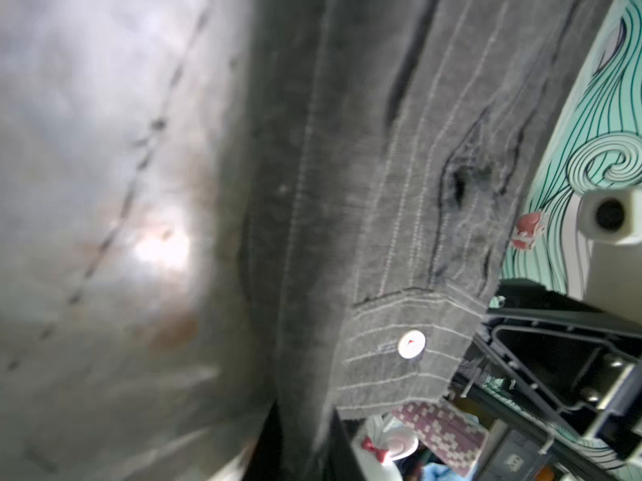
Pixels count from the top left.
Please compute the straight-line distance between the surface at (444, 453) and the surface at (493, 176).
8.7 in
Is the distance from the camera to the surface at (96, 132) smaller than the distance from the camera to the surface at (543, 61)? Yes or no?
yes
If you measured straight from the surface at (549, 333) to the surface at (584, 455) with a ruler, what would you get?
24.7 in
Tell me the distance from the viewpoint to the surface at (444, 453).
8.8 in
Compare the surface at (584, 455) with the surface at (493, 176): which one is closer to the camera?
the surface at (493, 176)
